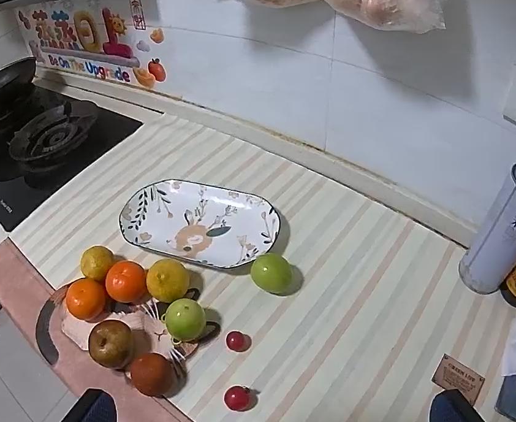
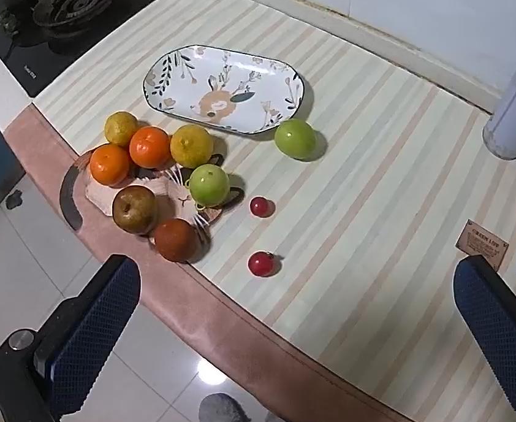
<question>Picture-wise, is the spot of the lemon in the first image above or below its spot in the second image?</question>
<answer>below</answer>
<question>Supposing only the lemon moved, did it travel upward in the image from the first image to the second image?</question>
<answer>yes</answer>
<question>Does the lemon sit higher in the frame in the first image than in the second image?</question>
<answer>no</answer>
